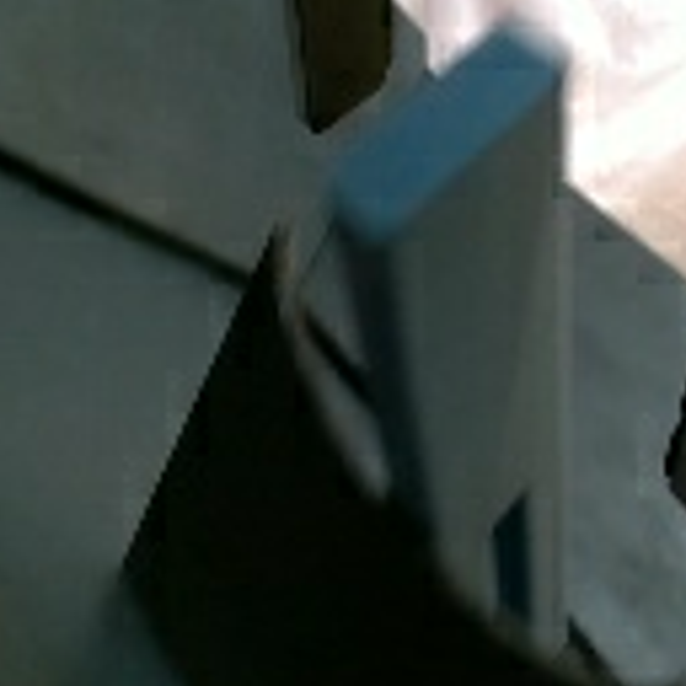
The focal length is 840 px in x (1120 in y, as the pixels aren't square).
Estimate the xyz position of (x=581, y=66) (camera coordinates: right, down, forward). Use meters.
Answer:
(0.197, -0.171, 0.685)

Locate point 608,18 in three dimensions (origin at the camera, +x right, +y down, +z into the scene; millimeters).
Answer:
(218, -200, 681)

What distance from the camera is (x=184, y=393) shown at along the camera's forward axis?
1.064ft

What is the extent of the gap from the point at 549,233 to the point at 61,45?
0.317 m

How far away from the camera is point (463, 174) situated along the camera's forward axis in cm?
12.6

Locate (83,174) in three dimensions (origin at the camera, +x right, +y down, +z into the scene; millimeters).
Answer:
(-118, -57, 407)

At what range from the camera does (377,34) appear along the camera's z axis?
0.162 meters

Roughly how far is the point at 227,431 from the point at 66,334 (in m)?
0.121

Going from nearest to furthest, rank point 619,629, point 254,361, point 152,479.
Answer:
point 254,361
point 152,479
point 619,629

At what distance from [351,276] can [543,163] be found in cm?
3.6

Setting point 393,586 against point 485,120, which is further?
point 393,586

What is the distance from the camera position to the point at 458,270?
5.30 inches

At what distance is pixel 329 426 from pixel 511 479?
1.57 inches

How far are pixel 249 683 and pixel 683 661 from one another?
0.803ft

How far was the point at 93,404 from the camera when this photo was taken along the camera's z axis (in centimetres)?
27.3

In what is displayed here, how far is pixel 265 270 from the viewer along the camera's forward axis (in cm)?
19.9

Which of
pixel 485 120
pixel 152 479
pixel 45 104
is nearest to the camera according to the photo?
pixel 485 120

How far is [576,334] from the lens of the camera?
0.472 metres

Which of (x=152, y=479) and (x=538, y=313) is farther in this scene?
(x=152, y=479)

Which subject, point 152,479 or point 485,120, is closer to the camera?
point 485,120

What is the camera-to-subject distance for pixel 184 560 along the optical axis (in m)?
0.201

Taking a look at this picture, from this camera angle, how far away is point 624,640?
1.179ft

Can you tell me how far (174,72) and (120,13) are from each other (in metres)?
0.035
